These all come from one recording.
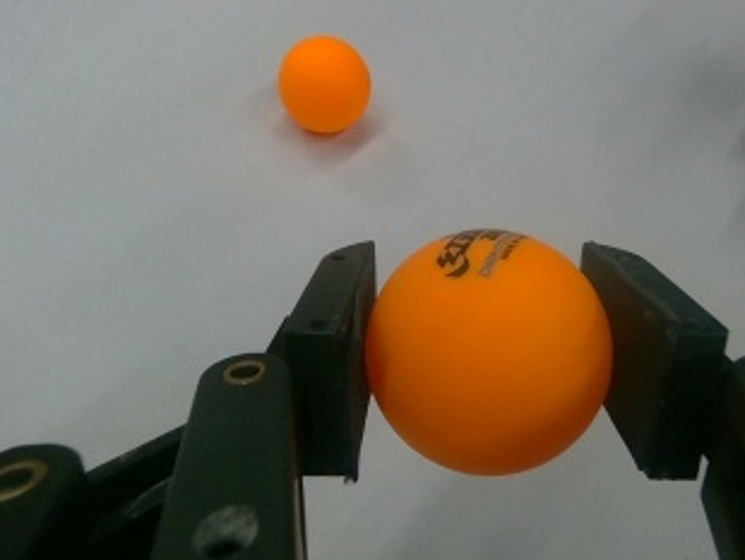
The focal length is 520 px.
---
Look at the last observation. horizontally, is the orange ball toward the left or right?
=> right
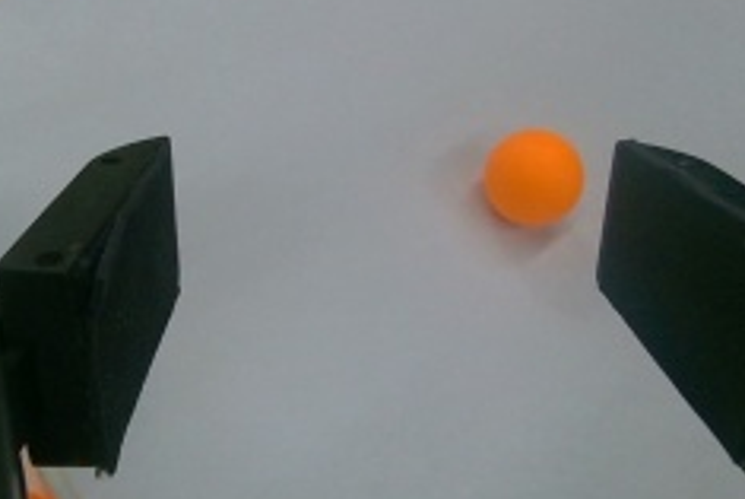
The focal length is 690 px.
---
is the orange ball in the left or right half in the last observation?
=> right
